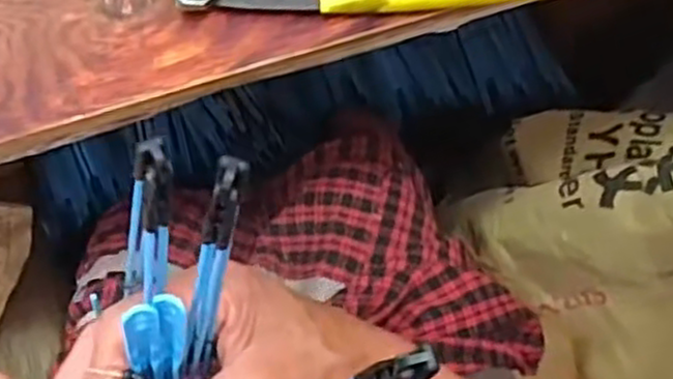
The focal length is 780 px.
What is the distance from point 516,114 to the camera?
3.203 ft

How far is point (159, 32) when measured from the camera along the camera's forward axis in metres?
0.377

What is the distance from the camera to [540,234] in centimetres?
77.0

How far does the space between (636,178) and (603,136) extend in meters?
0.193

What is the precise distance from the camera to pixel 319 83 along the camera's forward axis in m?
1.004

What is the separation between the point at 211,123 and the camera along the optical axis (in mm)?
894

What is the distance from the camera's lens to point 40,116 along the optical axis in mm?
362

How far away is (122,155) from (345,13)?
62.9cm

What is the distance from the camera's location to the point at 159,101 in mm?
373

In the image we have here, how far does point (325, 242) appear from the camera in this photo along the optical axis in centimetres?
58.3

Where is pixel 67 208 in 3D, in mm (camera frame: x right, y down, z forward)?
(-325, 23, 927)

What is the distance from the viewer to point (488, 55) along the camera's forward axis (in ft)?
3.244

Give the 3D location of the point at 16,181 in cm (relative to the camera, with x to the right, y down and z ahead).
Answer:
(-36.5, -0.9, 86.9)

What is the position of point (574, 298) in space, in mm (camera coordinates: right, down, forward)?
(256, 118, 860)

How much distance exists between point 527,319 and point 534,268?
0.275 m
